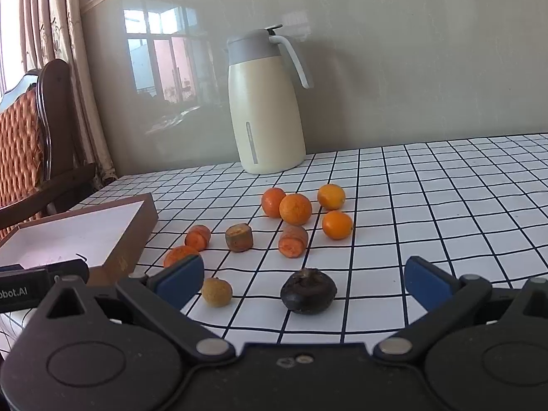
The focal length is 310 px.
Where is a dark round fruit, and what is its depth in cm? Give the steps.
Location: (308, 291)
Edges: (294, 312), (323, 272)
Size in pixels = sqrt((323 - 294)**2 + (312 - 272)**2) = 49 px
Real size ~ 4.0 cm
Distance = focal length * real size / size in pixels = 310 * 4.0 / 49 = 25.3 cm
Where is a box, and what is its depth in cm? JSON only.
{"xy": [76, 235], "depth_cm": 44.1}
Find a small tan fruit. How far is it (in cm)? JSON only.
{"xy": [217, 291], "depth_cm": 25.6}
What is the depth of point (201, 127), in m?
0.738
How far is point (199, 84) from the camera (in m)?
0.699
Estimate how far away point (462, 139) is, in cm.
62.6
